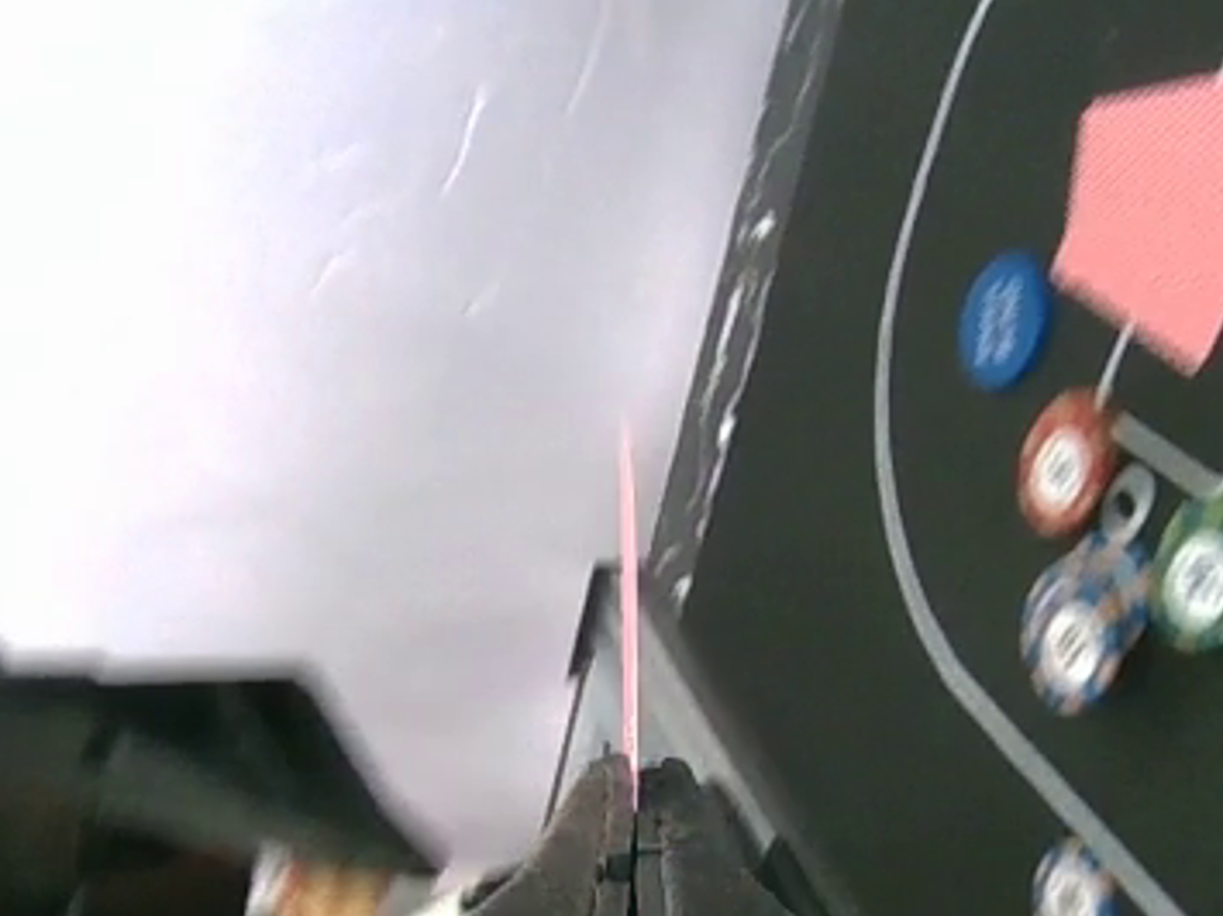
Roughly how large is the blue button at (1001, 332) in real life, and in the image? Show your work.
Actual span ≈ 5.3 cm
Opposite edges: (990, 390), (1018, 252)
Span in pixels = √((1018 − 990)² + (390 − 252)²) = 141 px
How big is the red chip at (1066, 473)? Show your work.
Actual span ≈ 5.0 cm
Opposite edges: (1066, 394), (1066, 535)
Span in pixels = 535 − 394 = 141 px
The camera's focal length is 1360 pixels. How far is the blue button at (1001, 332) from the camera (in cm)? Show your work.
Distance = focal length × actual span ÷ span in pixels = 1360 × 5.3 ÷ 141 = 51.1 cm
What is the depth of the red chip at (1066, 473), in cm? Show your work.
Distance = focal length × actual span ÷ span in pixels = 1360 × 5.0 ÷ 141 = 48.2 cm
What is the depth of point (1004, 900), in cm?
51.5
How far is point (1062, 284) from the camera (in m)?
0.490
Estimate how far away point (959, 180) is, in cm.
55.0
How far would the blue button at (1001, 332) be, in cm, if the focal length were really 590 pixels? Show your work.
Distance = focal length × actual span ÷ span in pixels = 590 × 5.3 ÷ 141 = 22.2 cm
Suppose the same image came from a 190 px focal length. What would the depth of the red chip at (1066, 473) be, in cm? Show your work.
Distance = focal length × actual span ÷ span in pixels = 190 × 5.0 ÷ 141 = 6.7 cm
